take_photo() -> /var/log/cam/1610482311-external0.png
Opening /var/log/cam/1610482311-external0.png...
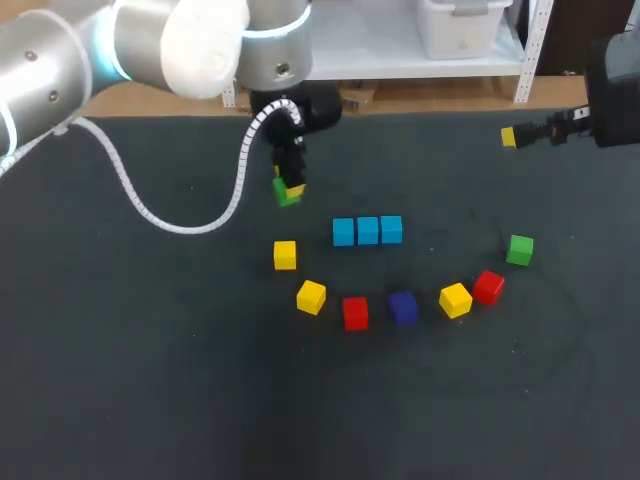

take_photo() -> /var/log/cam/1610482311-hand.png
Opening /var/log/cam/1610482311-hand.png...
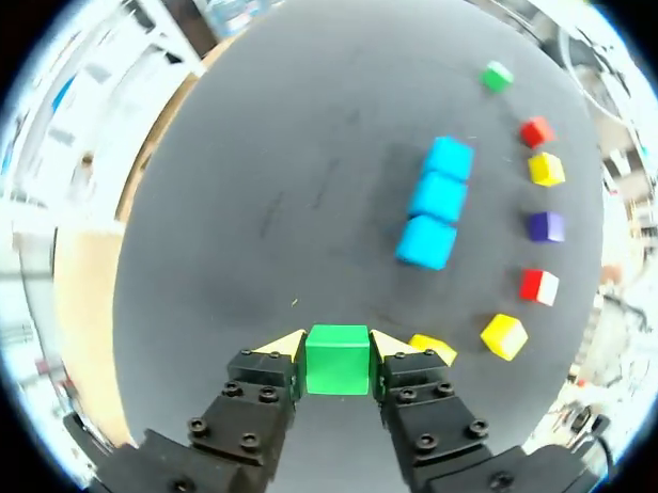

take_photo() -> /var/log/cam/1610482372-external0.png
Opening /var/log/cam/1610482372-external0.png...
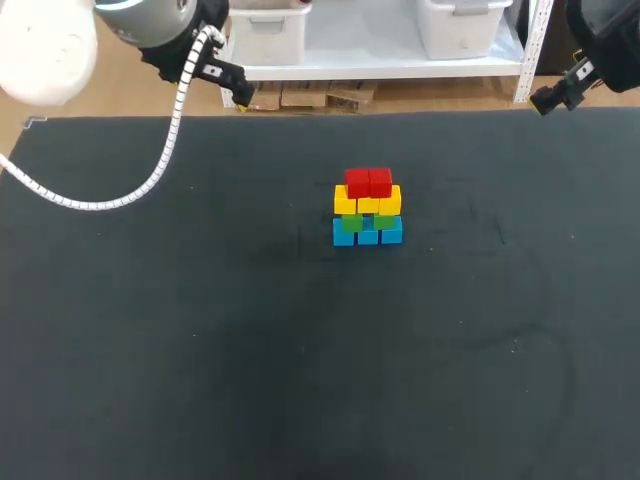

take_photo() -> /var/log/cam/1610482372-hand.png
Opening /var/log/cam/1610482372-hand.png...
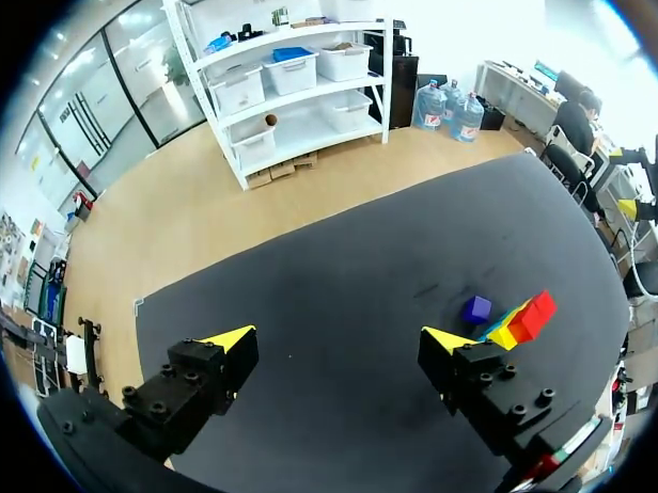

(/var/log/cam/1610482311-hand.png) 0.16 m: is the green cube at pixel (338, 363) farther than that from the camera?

nope

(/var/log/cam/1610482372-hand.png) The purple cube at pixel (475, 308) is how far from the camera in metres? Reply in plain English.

Maybe 0.254 m.

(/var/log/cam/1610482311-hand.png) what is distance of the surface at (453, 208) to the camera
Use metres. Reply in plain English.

I'd say 0.147 m.

